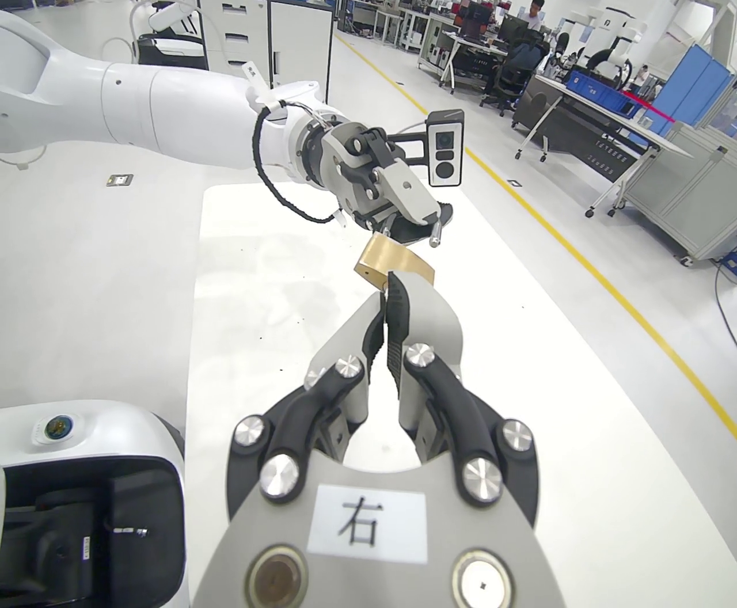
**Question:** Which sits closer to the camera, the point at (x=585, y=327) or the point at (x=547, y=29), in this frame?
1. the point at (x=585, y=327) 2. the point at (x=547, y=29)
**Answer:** 1

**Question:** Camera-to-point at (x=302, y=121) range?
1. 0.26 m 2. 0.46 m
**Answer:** 1

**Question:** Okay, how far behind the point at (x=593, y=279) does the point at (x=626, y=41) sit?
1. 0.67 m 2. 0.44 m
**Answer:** 1

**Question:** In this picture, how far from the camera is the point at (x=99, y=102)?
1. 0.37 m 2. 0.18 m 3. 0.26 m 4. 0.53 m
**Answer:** 3

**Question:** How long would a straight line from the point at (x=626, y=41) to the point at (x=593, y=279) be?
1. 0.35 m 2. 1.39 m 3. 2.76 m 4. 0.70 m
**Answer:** 3

